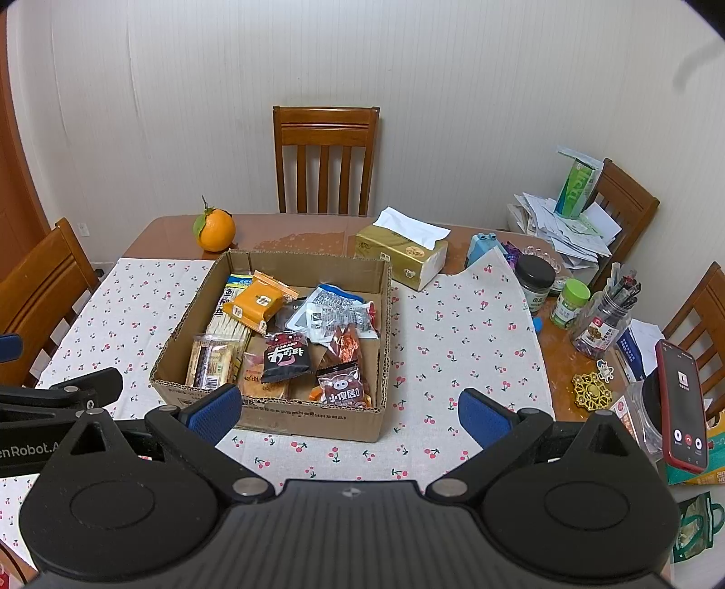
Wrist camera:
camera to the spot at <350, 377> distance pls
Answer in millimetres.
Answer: Maybe 369 millimetres.
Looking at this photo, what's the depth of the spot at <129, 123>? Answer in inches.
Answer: Approximately 42.8 inches.
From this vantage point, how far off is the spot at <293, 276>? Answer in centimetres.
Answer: I'd say 51.4 centimetres.
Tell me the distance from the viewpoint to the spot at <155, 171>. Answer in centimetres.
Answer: 127.1 centimetres, roughly.
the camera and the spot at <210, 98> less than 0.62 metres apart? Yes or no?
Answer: No
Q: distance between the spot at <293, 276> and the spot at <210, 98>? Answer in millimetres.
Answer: ~1056 millimetres
